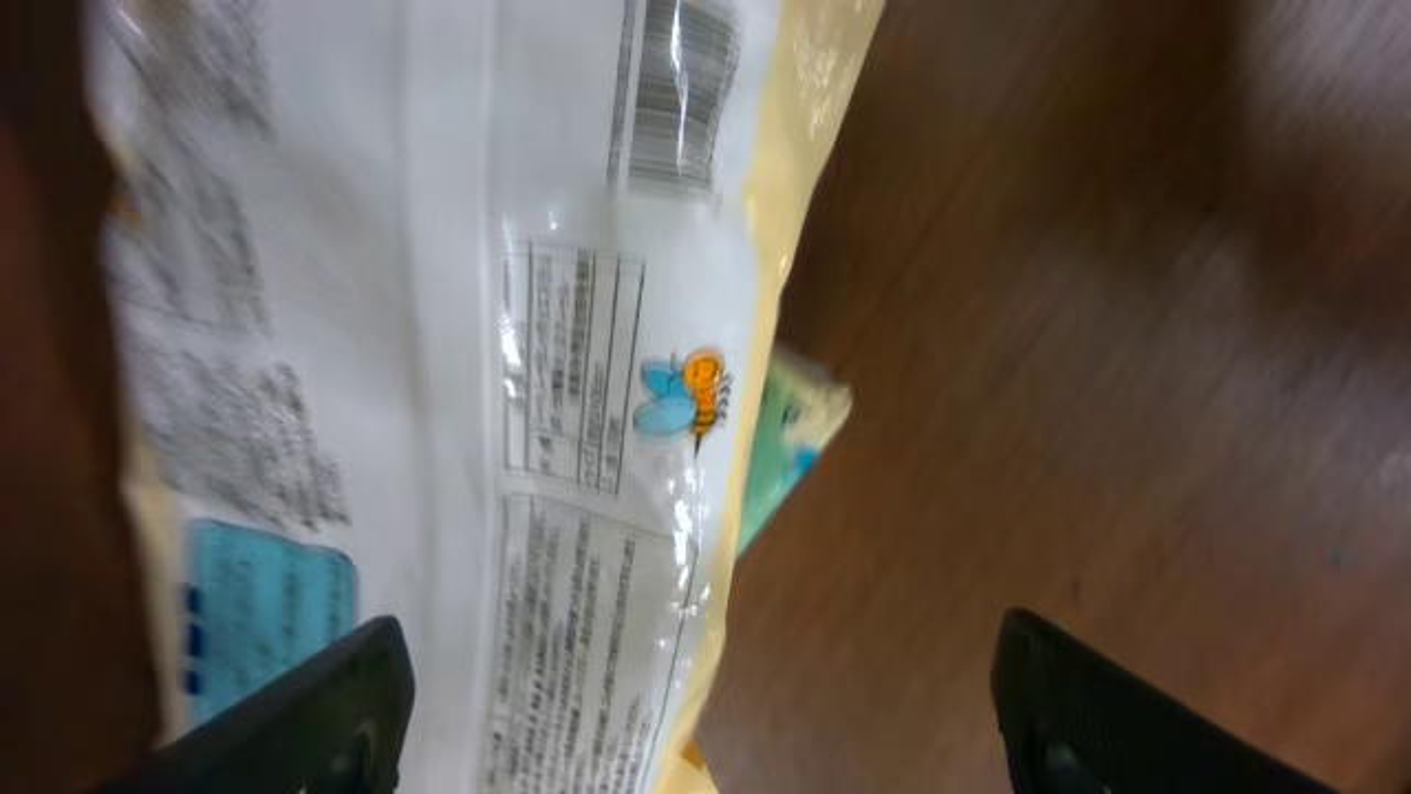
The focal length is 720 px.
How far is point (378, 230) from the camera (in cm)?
10.2
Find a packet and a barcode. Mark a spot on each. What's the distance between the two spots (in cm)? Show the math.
Packet: pixel (464, 199), depth ~ 10.0 cm
Barcode: pixel (697, 84), depth ~ 9.5 cm
Gap in the image plane ~ 3.6 cm
Depth gap = 10.0 - 9.5 = 0.5 cm
Distance = sqrt(gap in the image plane**2 + depth gap**2) = sqrt(3.6**2 + 0.5**2) = 3.6 cm
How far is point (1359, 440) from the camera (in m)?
0.201
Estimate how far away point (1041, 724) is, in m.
0.083
